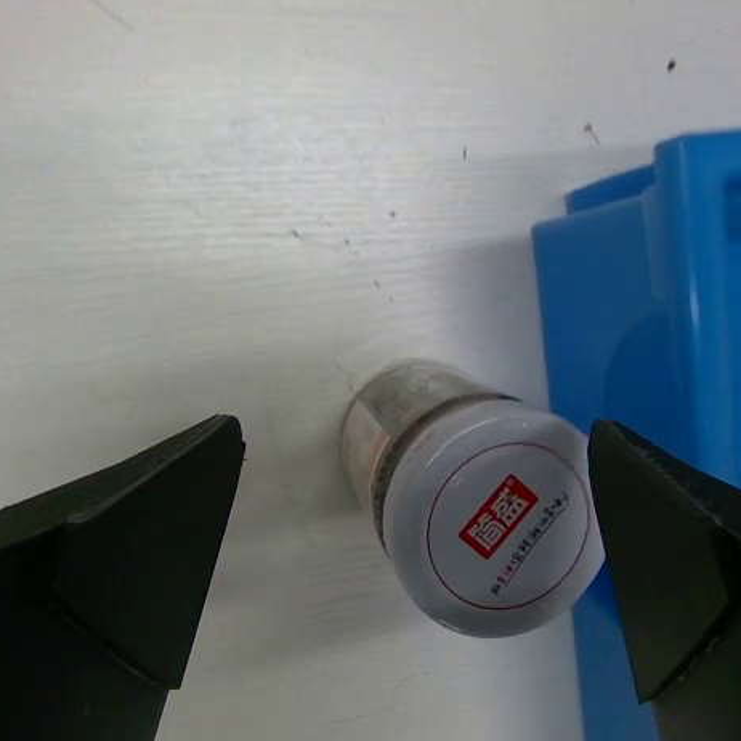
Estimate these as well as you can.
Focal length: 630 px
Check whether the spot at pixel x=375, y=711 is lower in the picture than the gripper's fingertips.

yes

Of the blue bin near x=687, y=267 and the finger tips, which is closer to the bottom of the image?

the finger tips

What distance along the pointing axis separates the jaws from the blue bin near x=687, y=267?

1.1 in

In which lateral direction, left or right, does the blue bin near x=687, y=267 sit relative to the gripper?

right

